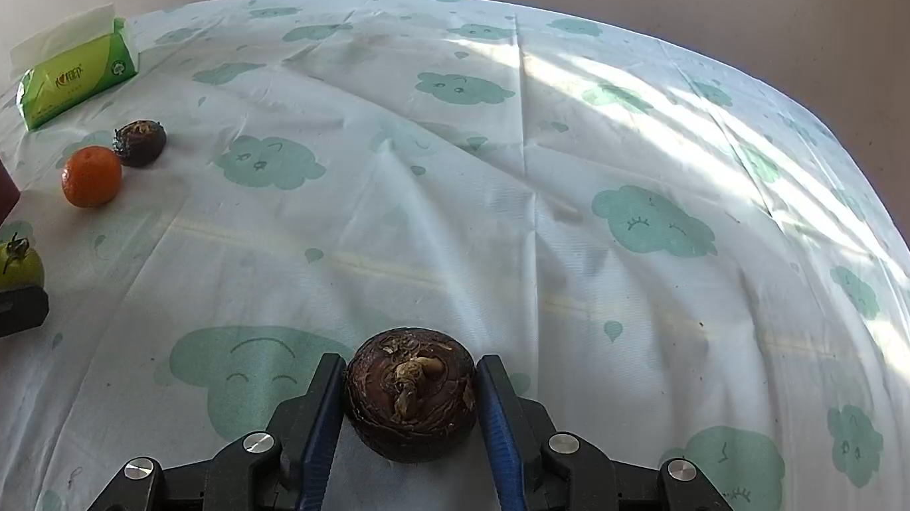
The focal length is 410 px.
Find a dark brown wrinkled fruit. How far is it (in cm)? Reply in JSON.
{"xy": [408, 383], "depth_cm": 10.1}
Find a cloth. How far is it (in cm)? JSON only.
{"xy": [677, 263], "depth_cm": 15.5}
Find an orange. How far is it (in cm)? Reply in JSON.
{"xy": [91, 180], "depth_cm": 16.7}
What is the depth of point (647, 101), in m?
0.26
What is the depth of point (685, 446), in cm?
10.6
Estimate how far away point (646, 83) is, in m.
0.29
